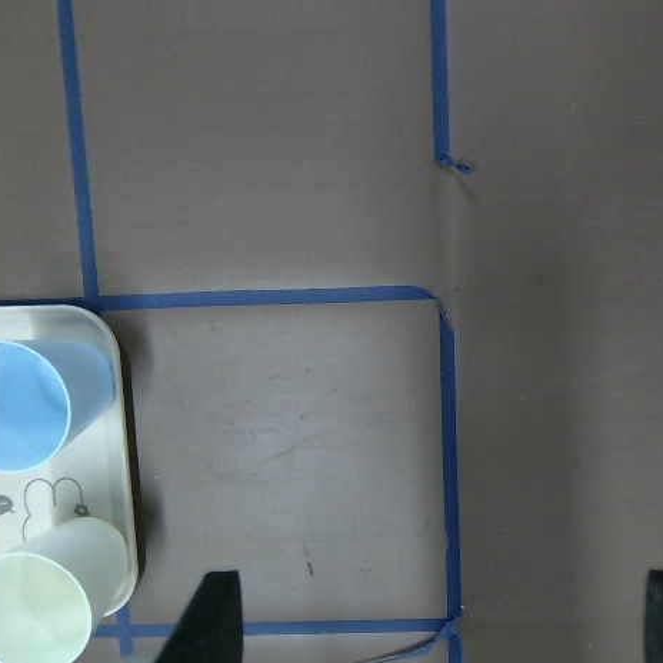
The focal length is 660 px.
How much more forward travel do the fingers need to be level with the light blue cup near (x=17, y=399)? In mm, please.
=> It's 274 millimeters.
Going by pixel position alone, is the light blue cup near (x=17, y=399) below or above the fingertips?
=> The light blue cup near (x=17, y=399) appears above the fingertips in the photo.
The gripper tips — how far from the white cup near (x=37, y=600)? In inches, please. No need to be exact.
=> About 16 inches from the white cup near (x=37, y=600).
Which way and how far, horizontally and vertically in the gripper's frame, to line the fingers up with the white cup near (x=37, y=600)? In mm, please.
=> The sideways and vertical offset from the gripper's axis to the white cup near (x=37, y=600) is 260 millimeters to the left and 149 millimeters down.
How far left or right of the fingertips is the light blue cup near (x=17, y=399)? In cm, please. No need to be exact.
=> Roughly 26 centimeters to the left for the light blue cup near (x=17, y=399).
